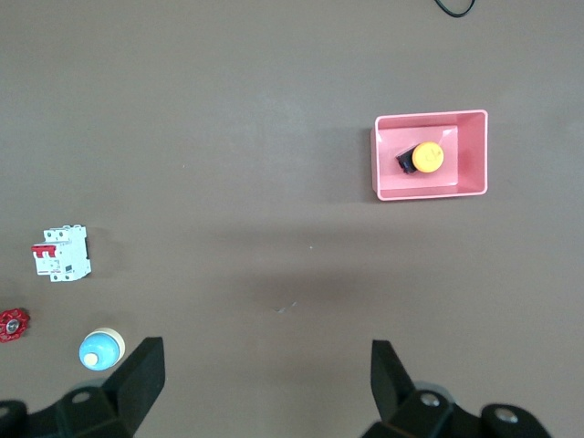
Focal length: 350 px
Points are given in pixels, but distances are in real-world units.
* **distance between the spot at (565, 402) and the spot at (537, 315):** 0.160 m
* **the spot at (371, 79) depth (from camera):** 0.511 m
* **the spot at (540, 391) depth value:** 0.571 m
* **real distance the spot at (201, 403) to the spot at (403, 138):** 0.537 m
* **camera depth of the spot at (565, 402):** 0.573 m
